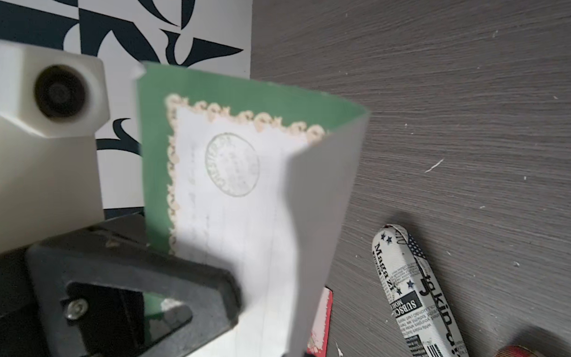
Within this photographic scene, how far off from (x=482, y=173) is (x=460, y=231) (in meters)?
0.06

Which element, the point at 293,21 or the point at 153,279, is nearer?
the point at 153,279

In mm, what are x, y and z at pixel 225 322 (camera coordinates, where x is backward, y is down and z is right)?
(-102, 44, -19)

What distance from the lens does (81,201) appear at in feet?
0.48

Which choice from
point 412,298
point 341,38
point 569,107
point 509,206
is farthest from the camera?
point 341,38

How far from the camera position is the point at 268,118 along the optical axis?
89mm

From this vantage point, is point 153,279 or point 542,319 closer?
point 153,279

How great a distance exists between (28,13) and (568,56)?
705mm

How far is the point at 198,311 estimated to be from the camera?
4.11 inches

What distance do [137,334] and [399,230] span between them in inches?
10.92

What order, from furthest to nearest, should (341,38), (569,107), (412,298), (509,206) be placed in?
(341,38) > (412,298) > (509,206) > (569,107)

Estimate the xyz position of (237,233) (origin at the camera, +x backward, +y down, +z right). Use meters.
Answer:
(-0.103, 0.017, -0.015)

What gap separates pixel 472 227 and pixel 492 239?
20mm

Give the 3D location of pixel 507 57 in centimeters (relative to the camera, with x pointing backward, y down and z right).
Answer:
(-26.7, -9.9, 19.7)

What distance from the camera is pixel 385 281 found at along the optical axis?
1.125 ft

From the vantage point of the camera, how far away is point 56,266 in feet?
0.38

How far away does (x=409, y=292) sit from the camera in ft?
1.01

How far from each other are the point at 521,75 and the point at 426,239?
0.559ft

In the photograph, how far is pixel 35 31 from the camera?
0.54 m

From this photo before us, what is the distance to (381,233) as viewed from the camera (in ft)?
1.15

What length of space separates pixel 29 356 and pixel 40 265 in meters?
0.04

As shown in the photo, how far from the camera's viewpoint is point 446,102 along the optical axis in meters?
0.31
